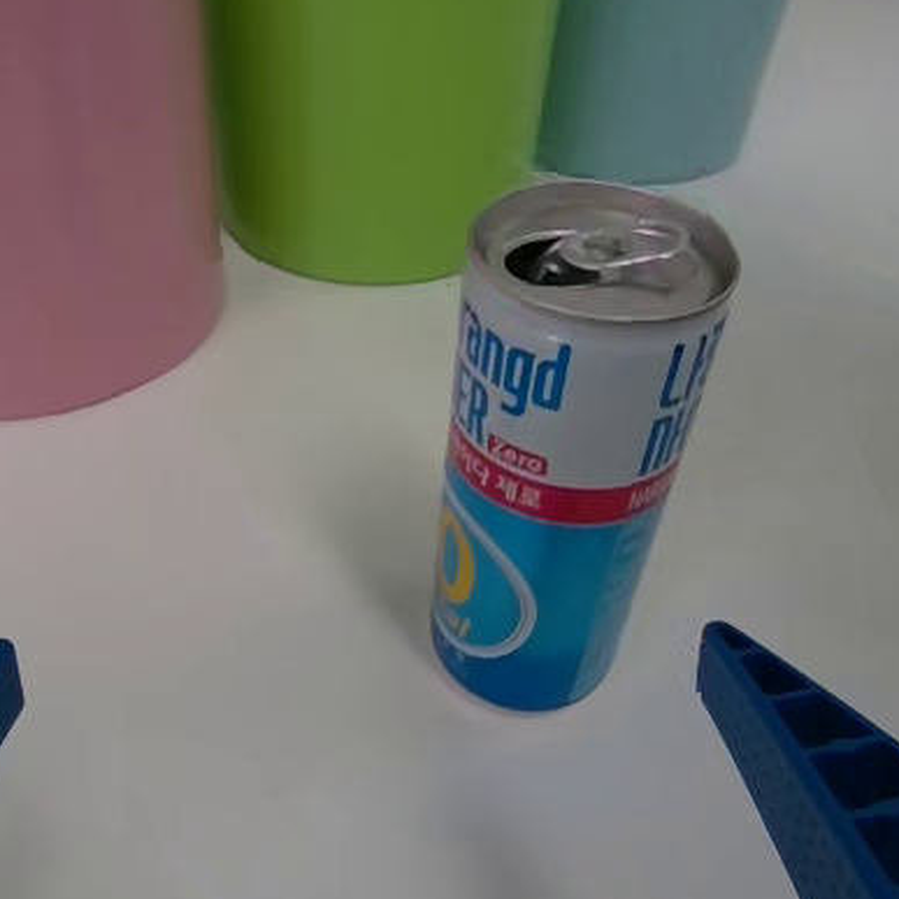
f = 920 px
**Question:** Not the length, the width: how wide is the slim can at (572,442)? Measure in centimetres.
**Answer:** About 5 centimetres across.

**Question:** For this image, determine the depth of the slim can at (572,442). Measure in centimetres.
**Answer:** Close to 18 centimetres.

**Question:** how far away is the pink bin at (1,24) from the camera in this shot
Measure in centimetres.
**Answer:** Approximately 25 centimetres.

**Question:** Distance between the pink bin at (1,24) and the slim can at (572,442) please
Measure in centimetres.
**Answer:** approx 19 centimetres

